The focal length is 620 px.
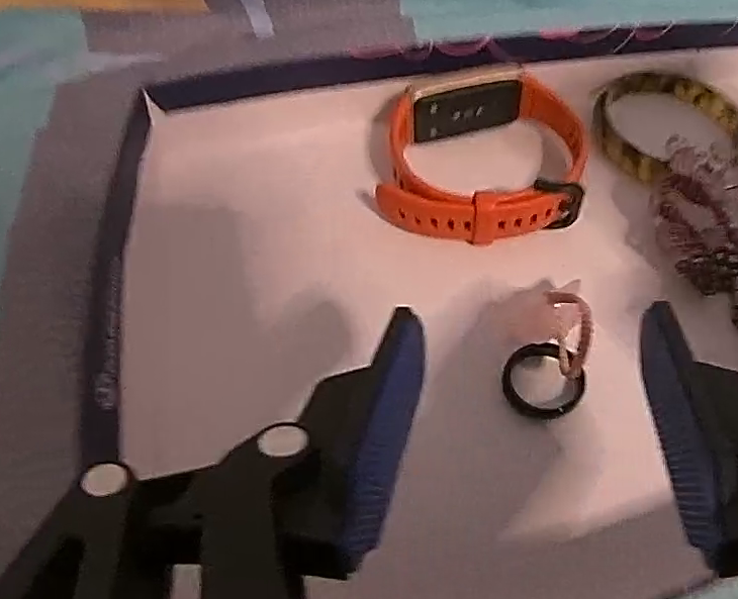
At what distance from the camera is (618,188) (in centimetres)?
19.8

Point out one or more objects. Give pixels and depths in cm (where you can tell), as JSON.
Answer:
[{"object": "black ring", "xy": [515, 400]}, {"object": "tortoiseshell bangle", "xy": [627, 148]}, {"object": "orange watch", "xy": [485, 159], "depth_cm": 21.0}, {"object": "dark red beaded bracelet", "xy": [713, 270]}, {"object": "pink ring", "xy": [566, 320]}]

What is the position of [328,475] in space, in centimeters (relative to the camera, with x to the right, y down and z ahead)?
(-0.7, 2.5, 8.5)

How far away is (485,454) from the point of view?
15.4 cm

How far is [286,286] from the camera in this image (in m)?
0.188

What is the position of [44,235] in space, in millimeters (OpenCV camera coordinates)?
(-121, -16, 207)

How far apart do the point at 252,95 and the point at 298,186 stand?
38mm

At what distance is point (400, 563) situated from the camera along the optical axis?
0.141 metres

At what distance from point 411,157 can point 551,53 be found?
0.219 feet

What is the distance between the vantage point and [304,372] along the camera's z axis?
0.172 m

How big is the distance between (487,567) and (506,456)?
30 millimetres

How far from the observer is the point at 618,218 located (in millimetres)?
191

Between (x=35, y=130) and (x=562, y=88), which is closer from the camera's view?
(x=562, y=88)

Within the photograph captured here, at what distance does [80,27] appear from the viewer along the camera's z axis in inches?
11.00

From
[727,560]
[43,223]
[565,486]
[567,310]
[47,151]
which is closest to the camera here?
[727,560]

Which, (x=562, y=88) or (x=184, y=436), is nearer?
(x=184, y=436)

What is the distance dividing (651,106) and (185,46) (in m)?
0.228

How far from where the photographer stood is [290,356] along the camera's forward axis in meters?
0.175
